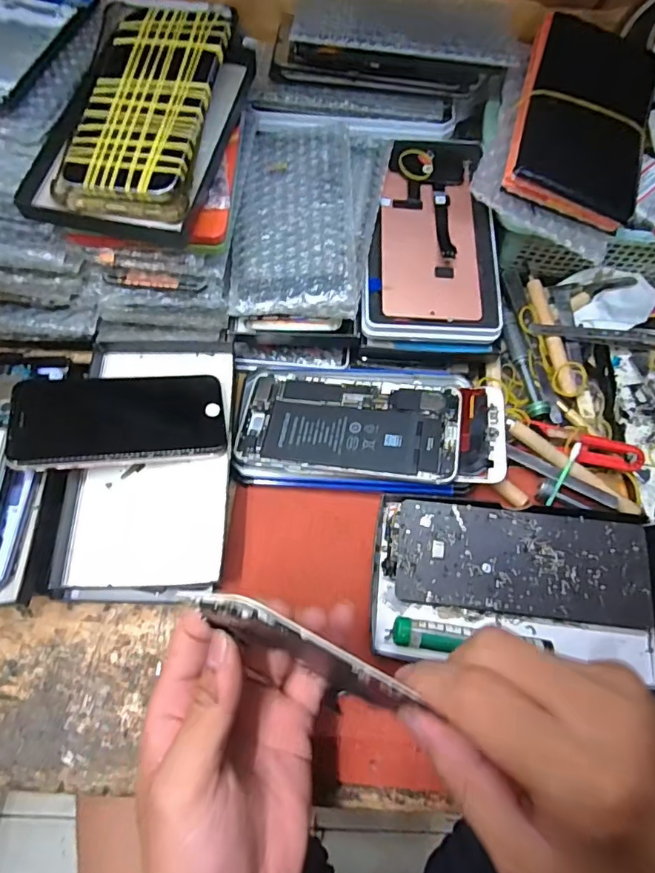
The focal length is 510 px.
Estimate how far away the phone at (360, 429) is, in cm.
36.7
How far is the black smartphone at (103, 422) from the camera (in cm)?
35.0
